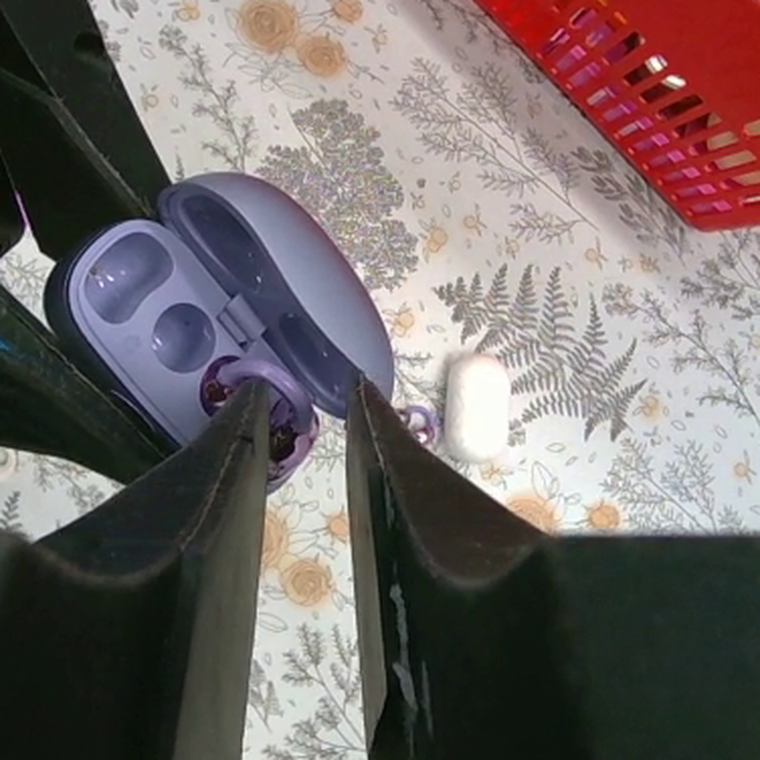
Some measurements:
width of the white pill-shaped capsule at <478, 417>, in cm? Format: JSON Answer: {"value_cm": 3.7}
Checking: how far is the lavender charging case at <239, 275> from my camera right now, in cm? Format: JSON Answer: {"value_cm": 15.6}
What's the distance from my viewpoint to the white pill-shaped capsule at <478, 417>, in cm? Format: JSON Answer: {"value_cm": 48.3}
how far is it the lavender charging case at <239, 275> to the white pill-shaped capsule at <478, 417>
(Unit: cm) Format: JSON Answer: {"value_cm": 35.5}
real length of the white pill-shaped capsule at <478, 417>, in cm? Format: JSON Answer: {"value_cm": 6.5}
